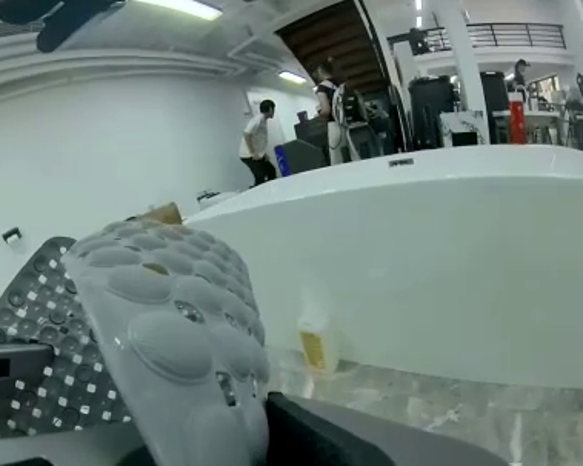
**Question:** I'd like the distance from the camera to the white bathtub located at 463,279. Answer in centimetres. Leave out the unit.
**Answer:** 44.3

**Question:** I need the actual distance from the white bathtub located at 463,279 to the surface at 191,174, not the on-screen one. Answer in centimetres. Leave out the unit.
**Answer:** 340.8

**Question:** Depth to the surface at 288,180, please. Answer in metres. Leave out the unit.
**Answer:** 1.107

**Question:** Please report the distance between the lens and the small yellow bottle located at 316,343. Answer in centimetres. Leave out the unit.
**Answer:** 63.9

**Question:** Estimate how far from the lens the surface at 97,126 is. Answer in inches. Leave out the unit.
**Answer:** 81.3

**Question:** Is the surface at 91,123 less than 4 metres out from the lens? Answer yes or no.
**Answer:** Yes

